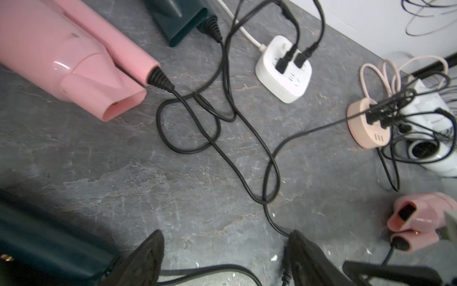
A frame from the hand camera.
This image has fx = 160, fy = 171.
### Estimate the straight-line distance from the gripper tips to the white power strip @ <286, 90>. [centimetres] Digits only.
25

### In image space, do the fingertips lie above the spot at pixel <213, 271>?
yes

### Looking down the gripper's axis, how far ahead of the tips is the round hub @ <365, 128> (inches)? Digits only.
10

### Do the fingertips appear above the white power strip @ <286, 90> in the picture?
no

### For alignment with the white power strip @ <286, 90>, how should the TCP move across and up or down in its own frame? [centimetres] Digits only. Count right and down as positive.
(10, -4)

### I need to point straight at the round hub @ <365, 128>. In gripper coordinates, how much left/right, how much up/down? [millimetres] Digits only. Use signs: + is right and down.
(300, 38)

